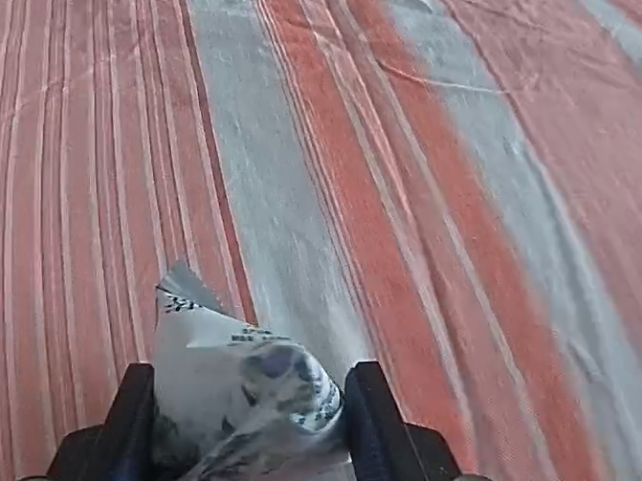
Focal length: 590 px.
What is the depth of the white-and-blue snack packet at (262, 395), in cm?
10.7
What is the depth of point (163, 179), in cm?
16.6
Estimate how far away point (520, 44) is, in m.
0.213
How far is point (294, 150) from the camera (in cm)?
17.4
